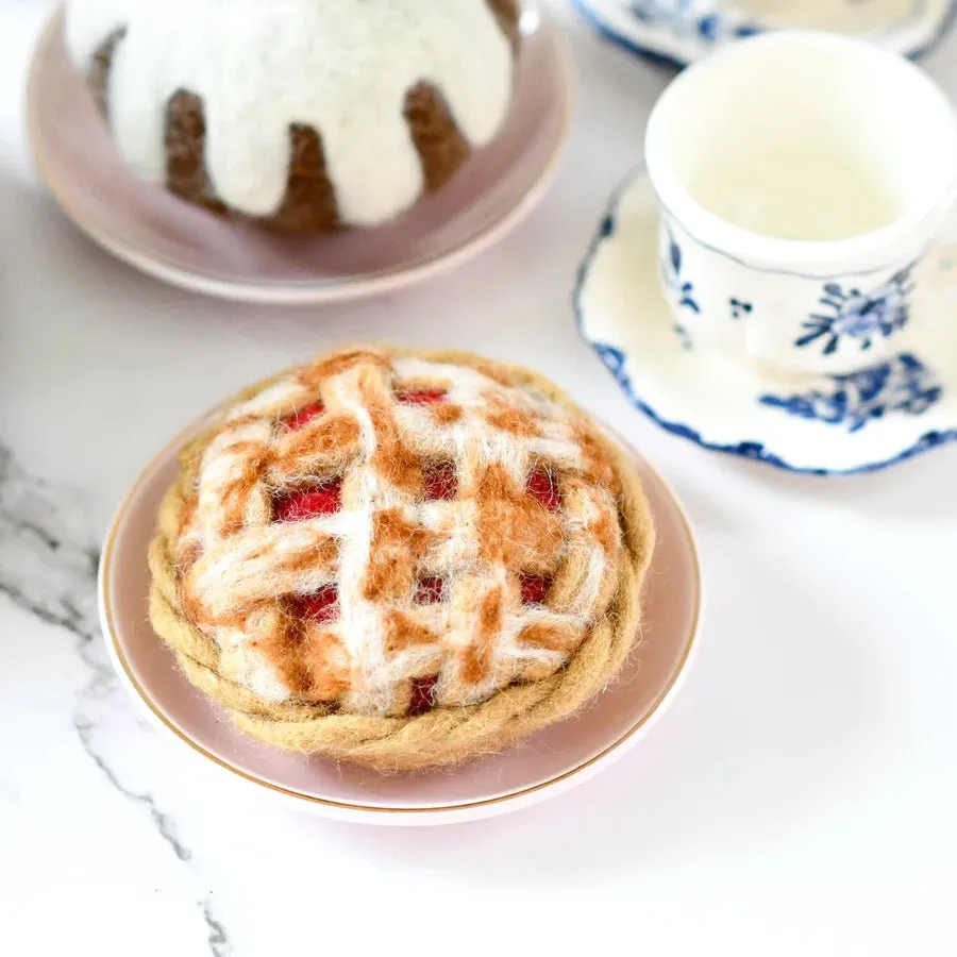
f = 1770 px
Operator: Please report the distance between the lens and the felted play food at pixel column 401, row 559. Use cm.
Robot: 38.9 centimetres
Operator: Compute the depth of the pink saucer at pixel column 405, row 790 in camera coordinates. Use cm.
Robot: 40.9 centimetres
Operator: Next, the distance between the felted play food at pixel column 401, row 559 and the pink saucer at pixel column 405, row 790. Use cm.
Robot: 5.8 centimetres
